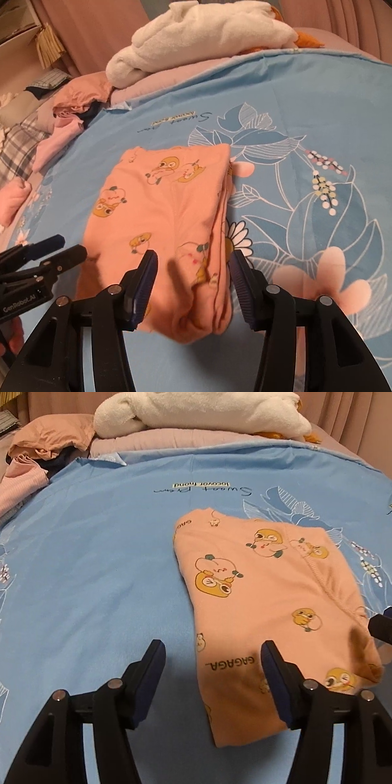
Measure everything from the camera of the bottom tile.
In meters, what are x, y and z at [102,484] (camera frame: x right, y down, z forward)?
(-0.202, -0.216, 0.354)

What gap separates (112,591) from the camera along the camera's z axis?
0.669 ft

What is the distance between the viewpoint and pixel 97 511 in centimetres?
30.3

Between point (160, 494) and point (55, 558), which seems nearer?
point (55, 558)

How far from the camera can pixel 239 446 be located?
1.211ft

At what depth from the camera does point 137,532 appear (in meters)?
0.265

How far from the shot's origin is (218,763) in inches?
4.28

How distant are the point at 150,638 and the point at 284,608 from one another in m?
0.121

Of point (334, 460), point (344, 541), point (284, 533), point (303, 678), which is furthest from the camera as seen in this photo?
point (334, 460)

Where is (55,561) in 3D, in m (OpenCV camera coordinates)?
(-0.201, -0.038, 0.235)

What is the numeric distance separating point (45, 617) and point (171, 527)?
199 mm

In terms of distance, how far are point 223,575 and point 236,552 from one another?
0.035 m

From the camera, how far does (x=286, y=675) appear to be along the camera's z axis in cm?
7.8

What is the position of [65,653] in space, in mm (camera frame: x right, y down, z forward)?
(-128, 62, 160)

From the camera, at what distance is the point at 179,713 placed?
134mm

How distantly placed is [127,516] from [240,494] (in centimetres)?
19.7

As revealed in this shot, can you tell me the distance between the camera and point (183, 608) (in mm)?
192

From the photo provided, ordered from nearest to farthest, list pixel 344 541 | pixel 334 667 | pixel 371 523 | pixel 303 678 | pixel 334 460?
pixel 303 678 < pixel 334 667 < pixel 344 541 < pixel 371 523 < pixel 334 460

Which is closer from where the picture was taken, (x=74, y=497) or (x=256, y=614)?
(x=256, y=614)

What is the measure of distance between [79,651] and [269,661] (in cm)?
16.6

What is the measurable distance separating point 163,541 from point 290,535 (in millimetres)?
157

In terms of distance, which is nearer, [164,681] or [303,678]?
[303,678]

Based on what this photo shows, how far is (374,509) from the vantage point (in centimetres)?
34.9
